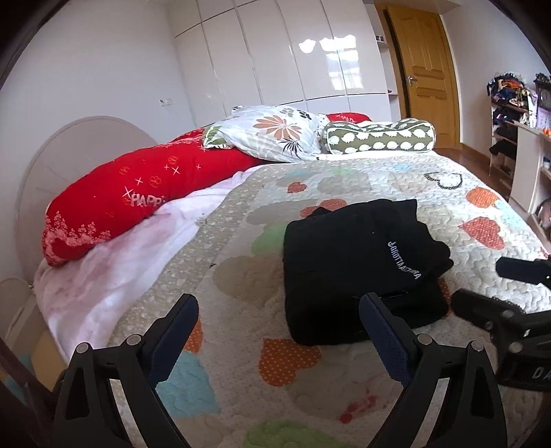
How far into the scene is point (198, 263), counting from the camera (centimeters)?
Estimated at 38.0 centimeters.
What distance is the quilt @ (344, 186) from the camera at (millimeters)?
Somewhere near 502 millimeters.
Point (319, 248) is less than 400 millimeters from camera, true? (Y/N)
Y
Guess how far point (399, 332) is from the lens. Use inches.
Close to 2.9 inches.
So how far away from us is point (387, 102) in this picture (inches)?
It's roughly 62.3 inches from the lens.
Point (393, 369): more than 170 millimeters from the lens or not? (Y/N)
N
